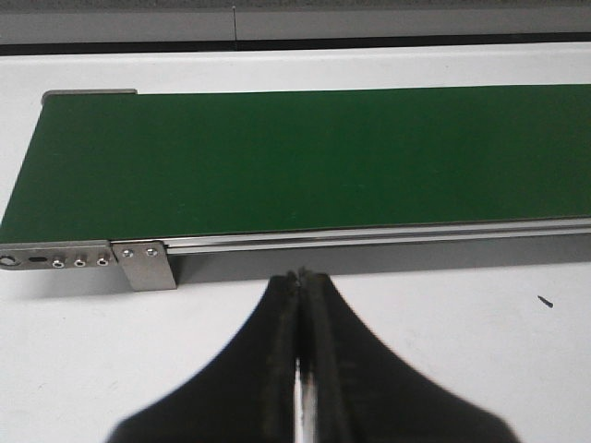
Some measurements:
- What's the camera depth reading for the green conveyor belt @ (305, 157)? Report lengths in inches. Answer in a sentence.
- I'd estimate 14.2 inches.
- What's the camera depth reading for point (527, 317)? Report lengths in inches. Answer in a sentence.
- I'd estimate 14.3 inches.
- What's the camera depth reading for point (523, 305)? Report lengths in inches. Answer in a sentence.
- I'd estimate 14.5 inches.
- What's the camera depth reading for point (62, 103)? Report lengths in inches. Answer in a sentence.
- I'd estimate 15.1 inches.
